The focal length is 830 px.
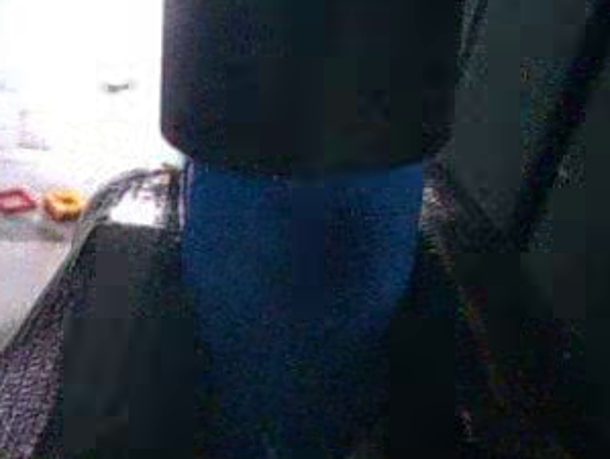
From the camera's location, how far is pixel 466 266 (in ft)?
0.24

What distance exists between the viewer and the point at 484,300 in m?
0.07

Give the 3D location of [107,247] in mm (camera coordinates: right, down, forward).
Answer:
(-17, 2, 71)

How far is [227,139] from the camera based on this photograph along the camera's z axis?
63 mm

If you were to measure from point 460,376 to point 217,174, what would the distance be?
0.02m

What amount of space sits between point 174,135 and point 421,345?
1.03 inches

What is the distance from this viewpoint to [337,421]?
0.07 m

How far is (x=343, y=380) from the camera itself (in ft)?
0.23

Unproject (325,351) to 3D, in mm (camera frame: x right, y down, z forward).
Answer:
(1, 10, 70)

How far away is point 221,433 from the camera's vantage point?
0.243 ft

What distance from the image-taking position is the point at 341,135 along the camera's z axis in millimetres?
62

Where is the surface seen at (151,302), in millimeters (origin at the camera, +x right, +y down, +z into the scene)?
(-12, 6, 67)

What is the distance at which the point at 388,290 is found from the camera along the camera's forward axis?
2.74 inches

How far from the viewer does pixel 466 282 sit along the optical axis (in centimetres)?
7.1

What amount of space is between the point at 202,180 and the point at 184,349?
0.01 metres
